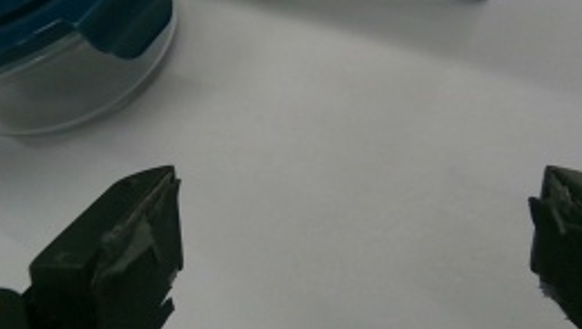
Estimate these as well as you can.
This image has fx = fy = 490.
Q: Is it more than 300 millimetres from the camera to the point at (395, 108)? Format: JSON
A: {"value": false}
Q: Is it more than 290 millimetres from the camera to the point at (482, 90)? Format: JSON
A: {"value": false}
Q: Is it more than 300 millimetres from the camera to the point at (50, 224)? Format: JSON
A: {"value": false}
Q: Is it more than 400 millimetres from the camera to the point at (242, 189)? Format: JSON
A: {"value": false}
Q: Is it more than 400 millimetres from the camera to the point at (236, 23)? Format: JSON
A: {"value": false}
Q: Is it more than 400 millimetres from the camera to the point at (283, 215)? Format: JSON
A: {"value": false}
